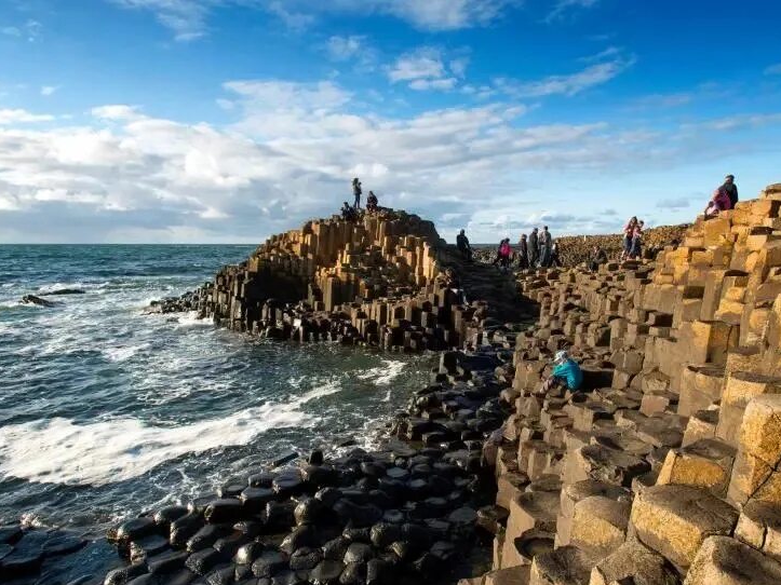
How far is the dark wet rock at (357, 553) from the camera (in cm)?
703.1
